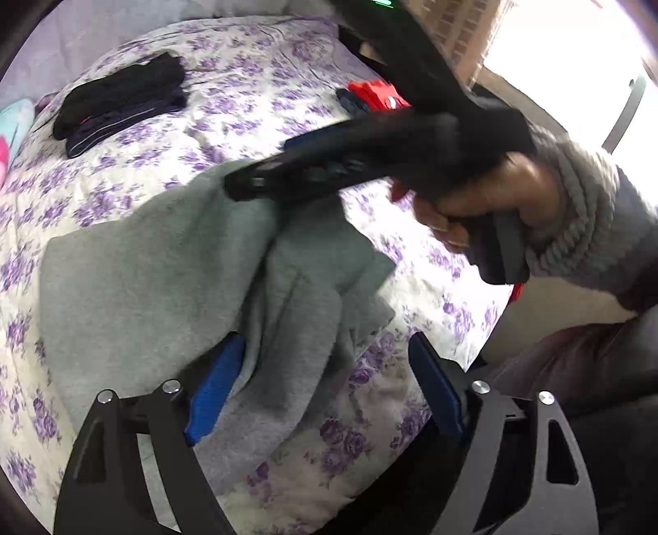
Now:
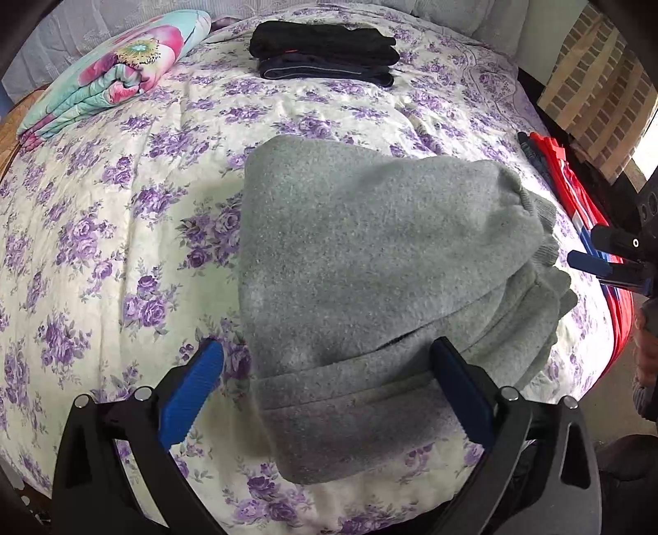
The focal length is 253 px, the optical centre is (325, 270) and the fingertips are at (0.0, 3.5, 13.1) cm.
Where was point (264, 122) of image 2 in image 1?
[67, 216]
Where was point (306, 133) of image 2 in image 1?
[97, 210]
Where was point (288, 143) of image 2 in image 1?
[52, 247]
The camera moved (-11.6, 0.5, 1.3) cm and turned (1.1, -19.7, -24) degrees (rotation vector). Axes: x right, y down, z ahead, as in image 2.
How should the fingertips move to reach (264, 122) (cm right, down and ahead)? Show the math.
Same point in image 1: (67, 216)
Lens distortion: too large to triangulate
Depth: about 26.0 cm
Right of the camera: about -7.4 cm
Down from the camera: about -17.7 cm
Offset = (right, down, depth) - fingertips = (-7.4, -17.7, 26.0) - (0.0, 3.5, 13.1) = (-7.4, -21.2, 12.9) cm
Between the fingers? no
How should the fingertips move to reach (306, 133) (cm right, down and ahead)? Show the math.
Same point in image 1: (97, 210)
Lens distortion: too large to triangulate
Depth: about 25.8 cm
Right of the camera: about -2.2 cm
Down from the camera: about -15.7 cm
Offset = (right, down, depth) - fingertips = (-2.2, -15.7, 25.8) - (0.0, 3.5, 13.1) = (-2.2, -19.2, 12.7) cm
Between the fingers? no
